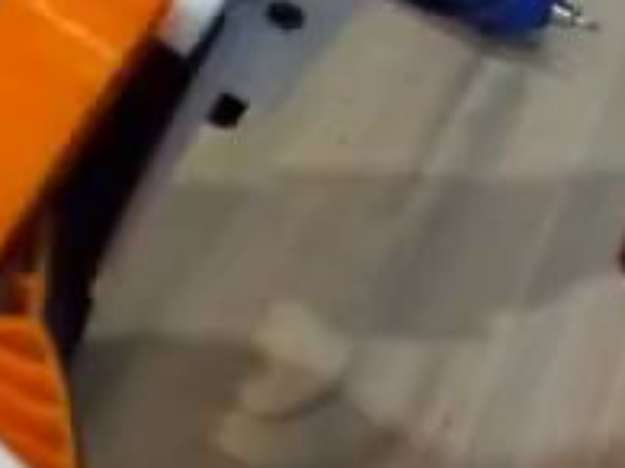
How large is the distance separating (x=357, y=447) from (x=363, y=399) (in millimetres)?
21

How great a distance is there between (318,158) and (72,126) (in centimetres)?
35.2

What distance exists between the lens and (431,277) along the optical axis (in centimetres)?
45.5

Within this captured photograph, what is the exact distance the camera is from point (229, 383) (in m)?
0.387

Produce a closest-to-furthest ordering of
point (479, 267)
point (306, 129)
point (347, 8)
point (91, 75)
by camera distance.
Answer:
point (91, 75)
point (347, 8)
point (479, 267)
point (306, 129)

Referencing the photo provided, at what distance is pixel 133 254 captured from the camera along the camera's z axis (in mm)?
420

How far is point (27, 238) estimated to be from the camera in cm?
15.3

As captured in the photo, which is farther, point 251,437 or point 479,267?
point 479,267

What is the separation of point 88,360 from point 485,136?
0.768 feet

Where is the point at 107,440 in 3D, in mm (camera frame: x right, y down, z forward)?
(-62, 63, 355)

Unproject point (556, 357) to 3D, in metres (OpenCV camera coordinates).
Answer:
(0.083, 0.043, 0.438)

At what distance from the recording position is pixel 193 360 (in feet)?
1.280

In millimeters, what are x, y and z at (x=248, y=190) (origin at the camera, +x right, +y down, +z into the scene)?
(-26, -17, 467)

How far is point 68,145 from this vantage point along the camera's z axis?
146 mm

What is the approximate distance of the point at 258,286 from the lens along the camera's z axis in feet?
1.398

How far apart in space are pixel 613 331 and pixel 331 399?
12.2 centimetres

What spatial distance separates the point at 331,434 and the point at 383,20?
0.278 m

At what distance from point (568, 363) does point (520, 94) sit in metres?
0.176

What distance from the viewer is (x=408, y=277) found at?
0.451m

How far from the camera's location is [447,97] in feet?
1.827

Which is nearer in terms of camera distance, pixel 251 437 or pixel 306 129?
pixel 251 437

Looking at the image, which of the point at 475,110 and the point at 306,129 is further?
the point at 475,110

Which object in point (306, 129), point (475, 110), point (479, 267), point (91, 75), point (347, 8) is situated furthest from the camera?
point (475, 110)
